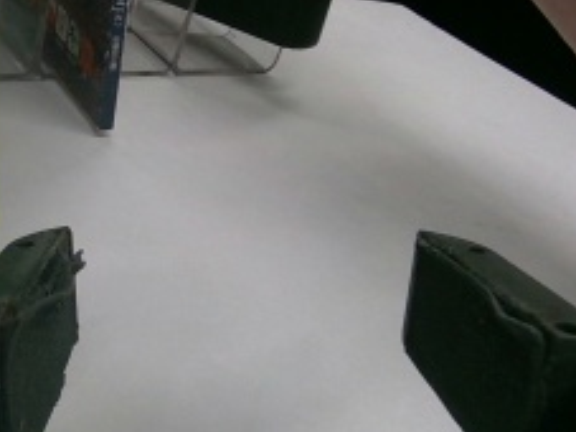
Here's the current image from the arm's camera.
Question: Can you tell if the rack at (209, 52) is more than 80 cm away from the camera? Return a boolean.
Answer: False

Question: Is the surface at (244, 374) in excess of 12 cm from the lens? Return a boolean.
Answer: True

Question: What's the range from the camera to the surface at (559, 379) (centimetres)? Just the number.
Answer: 7

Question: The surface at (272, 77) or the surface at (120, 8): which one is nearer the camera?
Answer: surface at (120, 8)

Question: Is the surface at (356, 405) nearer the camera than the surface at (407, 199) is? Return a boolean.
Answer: True

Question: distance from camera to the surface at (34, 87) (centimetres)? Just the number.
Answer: 23

